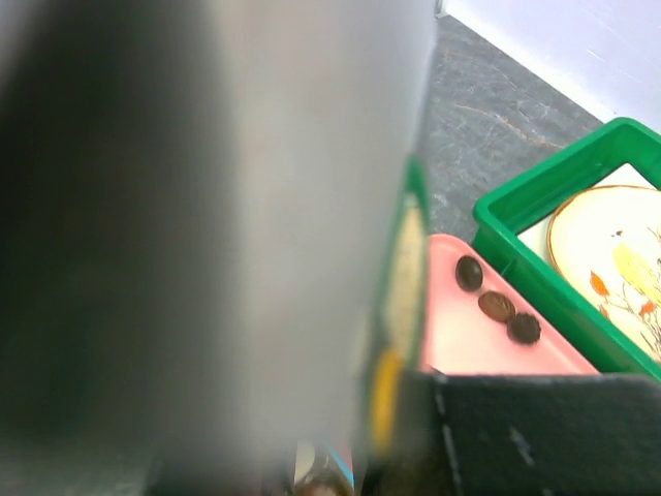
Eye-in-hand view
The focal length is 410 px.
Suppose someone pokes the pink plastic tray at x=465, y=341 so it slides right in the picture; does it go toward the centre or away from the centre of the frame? away from the centre
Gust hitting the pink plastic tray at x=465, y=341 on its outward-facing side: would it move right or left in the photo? left
